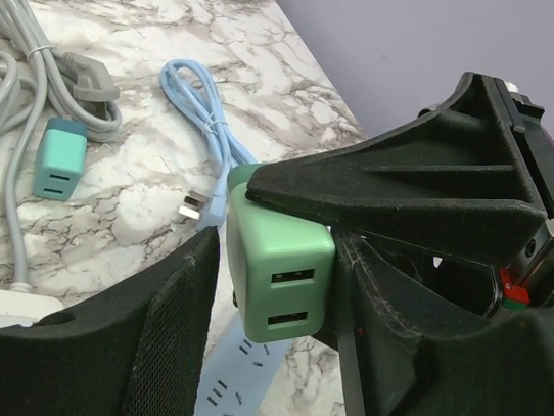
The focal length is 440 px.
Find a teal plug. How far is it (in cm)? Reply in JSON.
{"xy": [60, 158], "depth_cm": 29.8}
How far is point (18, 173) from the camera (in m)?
0.317
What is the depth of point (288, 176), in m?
0.134
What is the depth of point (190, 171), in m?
0.417
